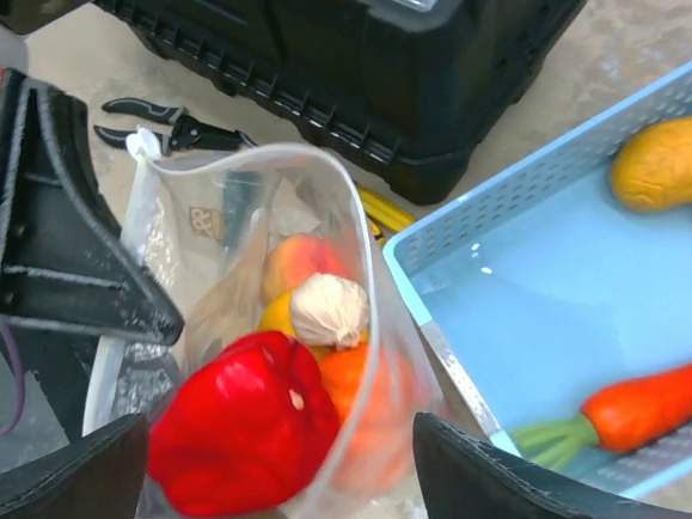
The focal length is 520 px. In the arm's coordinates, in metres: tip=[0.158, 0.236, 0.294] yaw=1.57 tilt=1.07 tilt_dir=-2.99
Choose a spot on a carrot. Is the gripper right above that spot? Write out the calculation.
Carrot: at (637, 409)
Where the gripper would land: (333, 436)
Offset right in the image ≈ 0.178 m
Offset up in the image ≈ 0.019 m
Image right, in the arm's axes = (cos(yaw), sin(yaw)) = (cos(1.57), sin(1.57)) = (0.001, 1.000)
Image up, in the arm's axes = (-sin(yaw), cos(yaw)) = (-1.000, 0.001)
Move = offset right × image right + offset up × image up = 0.178 × (0.001, 1.000) + 0.019 × (-1.000, 0.001) = (-0.019, 0.178) m
Target = tip + move = (0.158, 0.236) + (-0.019, 0.178) = (0.139, 0.414) m
Length of the move = √((-0.019)² + 0.178²) = 0.179 m
Lined up (within 0.02 m)? 0.179 ≥ 0.02, so no
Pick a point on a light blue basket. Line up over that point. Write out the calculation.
Light blue basket: at (570, 293)
Where the gripper would land: (333, 436)
Offset right in the image ≈ 0.160 m
Offset up in the image ≈ 0.112 m
Image right, in the arm's axes = (cos(yaw), sin(yaw)) = (cos(1.57), sin(1.57)) = (0.001, 1.000)
Image up, in the arm's axes = (-sin(yaw), cos(yaw)) = (-1.000, 0.001)
Move = offset right × image right + offset up × image up = 0.160 × (0.001, 1.000) + 0.112 × (-1.000, 0.001) = (-0.112, 0.160) m
Target = tip + move = (0.158, 0.236) + (-0.112, 0.160) = (0.046, 0.396) m
Length of the move = √((-0.112)² + 0.160²) = 0.195 m
Already lined up (within 0.02 m)? 0.195 ≥ 0.02, so no
